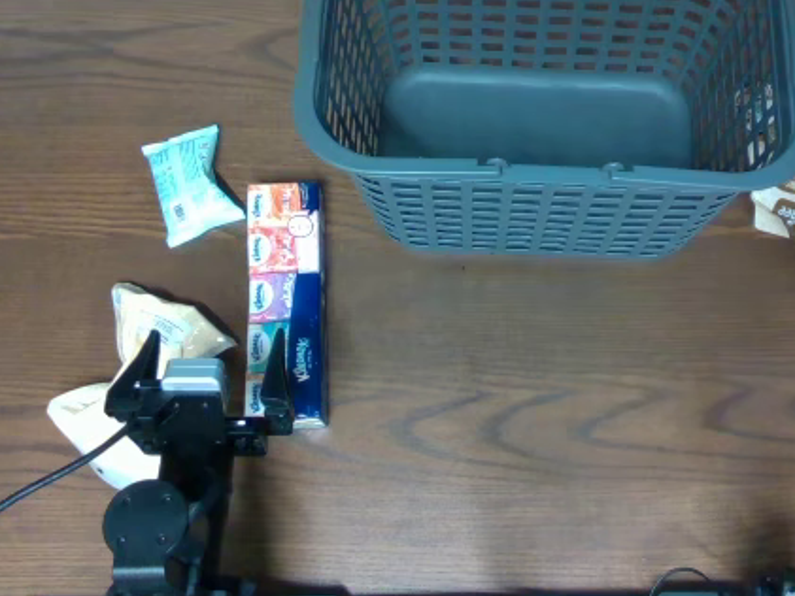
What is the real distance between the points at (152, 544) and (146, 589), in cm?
3.1
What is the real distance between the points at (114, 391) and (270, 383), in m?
0.121
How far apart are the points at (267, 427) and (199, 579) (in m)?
0.134
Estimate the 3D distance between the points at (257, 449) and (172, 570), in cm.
14.8
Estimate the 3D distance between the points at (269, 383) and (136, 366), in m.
0.107
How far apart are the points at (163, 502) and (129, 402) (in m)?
0.122
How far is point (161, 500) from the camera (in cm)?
58.9
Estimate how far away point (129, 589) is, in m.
0.577
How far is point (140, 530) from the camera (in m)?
0.580
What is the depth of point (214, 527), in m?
0.664
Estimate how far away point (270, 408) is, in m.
0.708
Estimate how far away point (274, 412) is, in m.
0.714
